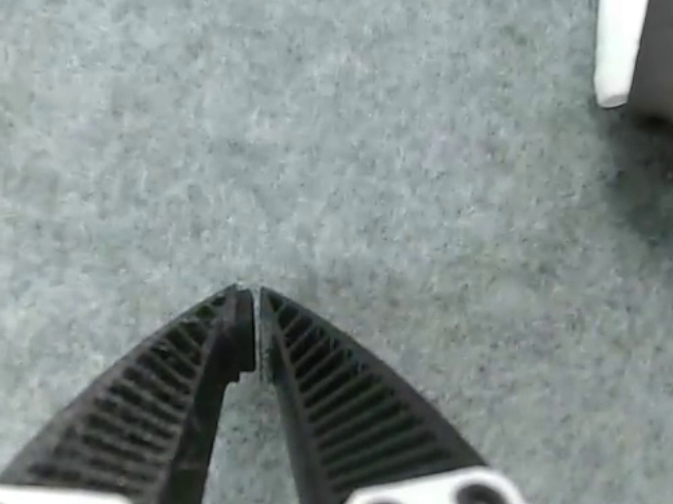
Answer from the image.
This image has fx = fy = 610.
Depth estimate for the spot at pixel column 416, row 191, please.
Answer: It's 14.4 centimeters away.
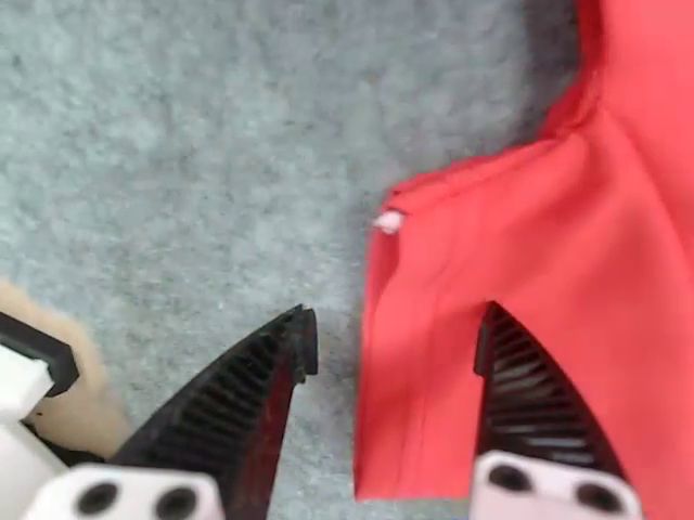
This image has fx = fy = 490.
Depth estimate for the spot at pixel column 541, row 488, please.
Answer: It's 7.5 centimeters away.
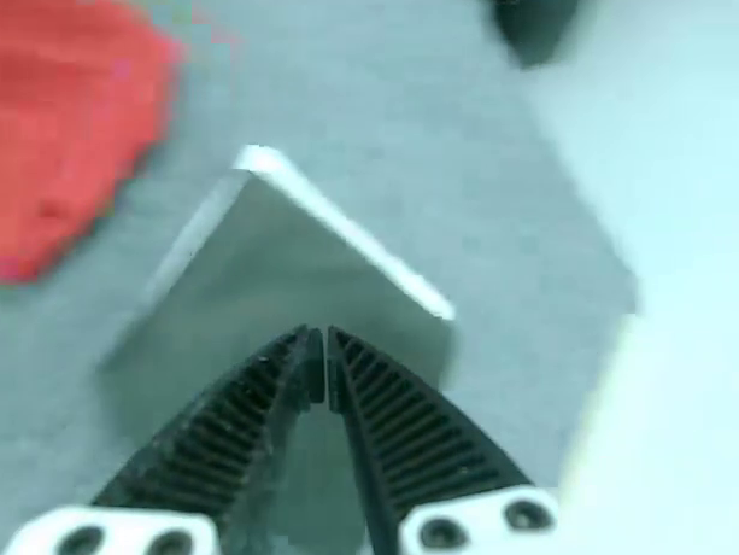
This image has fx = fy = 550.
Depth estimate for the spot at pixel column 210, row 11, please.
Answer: It's 31.2 centimeters away.
